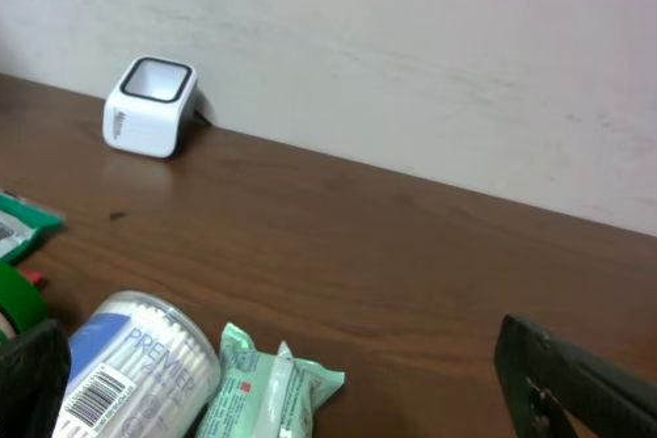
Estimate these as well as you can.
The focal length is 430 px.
**Which horizontal direction, as seen in the wrist camera image, should the cotton-swab tub near (144, 365) be moved so it's aligned with the gripper?**
right

**Across the image, toward the cotton-swab tub near (144, 365), which way does the mint wipes pack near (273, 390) need to go? Left or right?**
left

**hey, is the white cube scanner to the right of the gripper right now? Write 1 for yes and 0 for no.**
0

**Which vertical direction in the frame gets the mint wipes pack over to the white cube scanner?**
up

**Looking at the mint wipes pack, would the white cube scanner have to come closer to the camera or go farther from it to end up there?**
closer

**Vertically in the image, from the white cube scanner to the cotton-swab tub near (144, 365): up or down?**
down

**Depth from the camera, the white cube scanner as reference: is the cotton-swab tub near (144, 365) closer or farther?**
closer

